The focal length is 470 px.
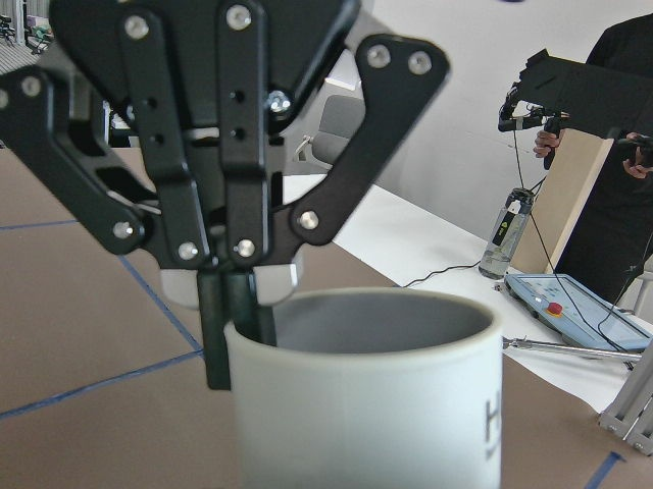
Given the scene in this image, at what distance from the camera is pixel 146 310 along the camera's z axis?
0.645 meters

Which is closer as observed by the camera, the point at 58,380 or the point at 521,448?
the point at 58,380

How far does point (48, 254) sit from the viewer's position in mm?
718

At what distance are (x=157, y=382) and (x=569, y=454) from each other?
0.491 meters

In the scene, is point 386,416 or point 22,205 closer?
point 386,416

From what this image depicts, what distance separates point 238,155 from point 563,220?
1.263 m

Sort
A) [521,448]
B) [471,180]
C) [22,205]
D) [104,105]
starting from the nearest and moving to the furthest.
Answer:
[104,105] < [521,448] < [22,205] < [471,180]

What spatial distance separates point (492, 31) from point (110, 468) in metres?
2.740

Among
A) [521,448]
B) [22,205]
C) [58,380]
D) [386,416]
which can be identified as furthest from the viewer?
[22,205]

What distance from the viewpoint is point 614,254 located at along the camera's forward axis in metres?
1.464

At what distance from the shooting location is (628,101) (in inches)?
42.25

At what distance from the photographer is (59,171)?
5.36 inches

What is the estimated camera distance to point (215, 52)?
0.124 meters

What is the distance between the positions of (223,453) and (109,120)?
0.402 m

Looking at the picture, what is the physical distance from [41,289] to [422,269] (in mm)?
841

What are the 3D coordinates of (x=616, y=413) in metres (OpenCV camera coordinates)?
(0.366, 0.216, 0.595)

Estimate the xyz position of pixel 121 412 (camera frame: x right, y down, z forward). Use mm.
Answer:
(-212, 174, 485)

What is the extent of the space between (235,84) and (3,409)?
0.487 metres

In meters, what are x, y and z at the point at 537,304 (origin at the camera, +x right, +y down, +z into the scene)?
(0.479, 0.140, 1.079)

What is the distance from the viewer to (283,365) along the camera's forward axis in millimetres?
119

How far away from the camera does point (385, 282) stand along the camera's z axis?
0.860m

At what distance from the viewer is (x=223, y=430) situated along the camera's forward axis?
0.491m

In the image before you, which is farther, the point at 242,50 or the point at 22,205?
the point at 22,205
